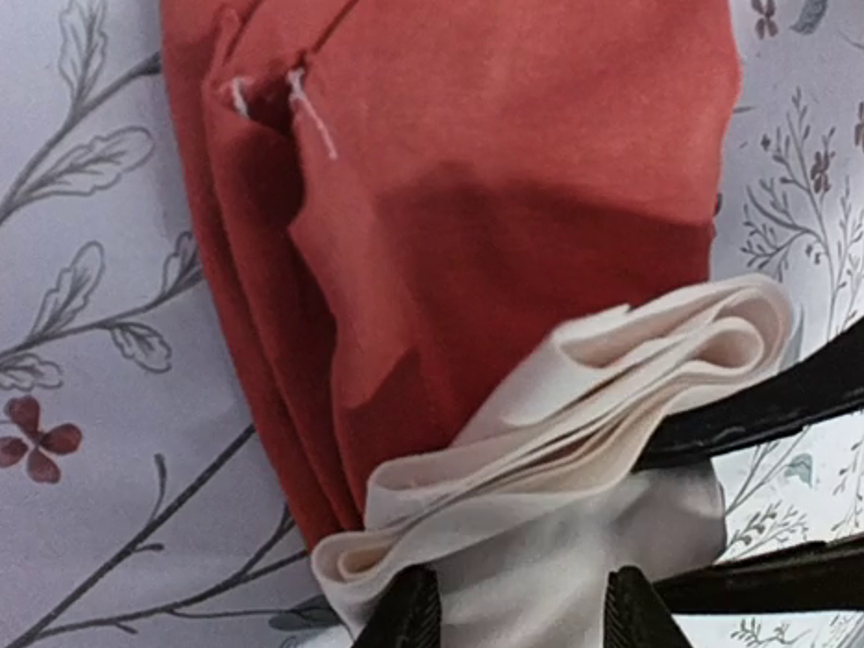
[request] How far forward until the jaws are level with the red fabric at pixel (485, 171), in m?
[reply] 0.030 m
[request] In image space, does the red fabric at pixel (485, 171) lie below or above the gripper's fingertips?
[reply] above
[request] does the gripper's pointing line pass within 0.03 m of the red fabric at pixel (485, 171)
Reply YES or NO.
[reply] NO
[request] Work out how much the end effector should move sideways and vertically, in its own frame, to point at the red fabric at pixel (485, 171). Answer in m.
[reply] 0.006 m left / 0.061 m up
